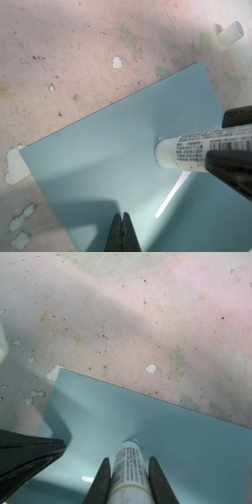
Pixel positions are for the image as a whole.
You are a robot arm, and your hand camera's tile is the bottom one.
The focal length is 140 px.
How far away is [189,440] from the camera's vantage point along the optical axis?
0.144 m

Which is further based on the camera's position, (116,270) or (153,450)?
(116,270)

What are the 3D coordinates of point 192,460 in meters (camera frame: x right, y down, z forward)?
(0.067, 0.079, 0.141)

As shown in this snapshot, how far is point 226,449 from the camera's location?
145 millimetres

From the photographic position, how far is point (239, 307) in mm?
176

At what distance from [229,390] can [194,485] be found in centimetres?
10.2

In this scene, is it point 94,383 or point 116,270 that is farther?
point 116,270

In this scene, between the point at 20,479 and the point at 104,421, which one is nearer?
the point at 20,479

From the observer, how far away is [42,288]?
16.5 cm

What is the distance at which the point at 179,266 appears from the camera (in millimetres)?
180

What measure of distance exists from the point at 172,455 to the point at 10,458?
0.133 m

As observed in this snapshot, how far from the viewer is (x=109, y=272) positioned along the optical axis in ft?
0.568

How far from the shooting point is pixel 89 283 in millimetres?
169

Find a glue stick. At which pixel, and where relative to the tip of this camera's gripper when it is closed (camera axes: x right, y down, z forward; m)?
(127, 470), offset (0.000, -0.007, -0.015)

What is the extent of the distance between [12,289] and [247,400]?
287mm

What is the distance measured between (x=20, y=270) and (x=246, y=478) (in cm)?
32.4

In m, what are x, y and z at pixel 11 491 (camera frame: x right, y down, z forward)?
(-0.083, 0.077, 0.100)

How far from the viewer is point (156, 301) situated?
17.1 cm
